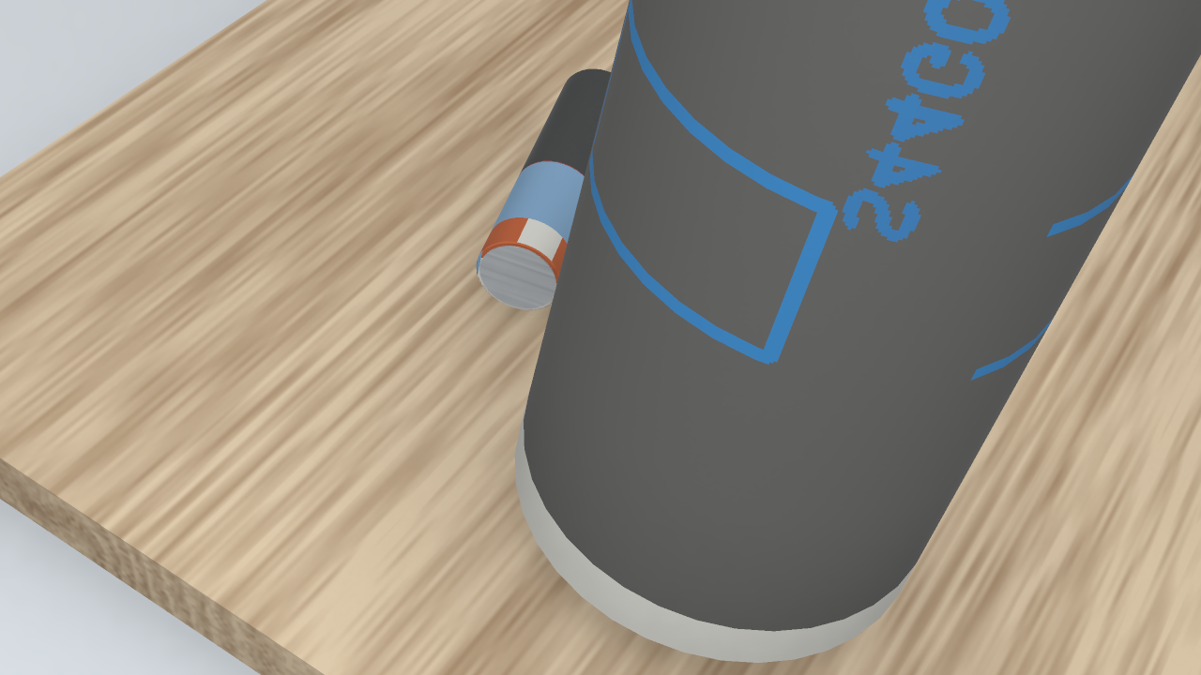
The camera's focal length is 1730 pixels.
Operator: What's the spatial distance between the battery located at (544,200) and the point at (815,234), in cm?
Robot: 10.5 cm
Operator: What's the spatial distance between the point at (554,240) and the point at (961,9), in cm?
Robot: 12.5 cm
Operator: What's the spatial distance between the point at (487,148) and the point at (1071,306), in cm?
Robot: 10.8 cm
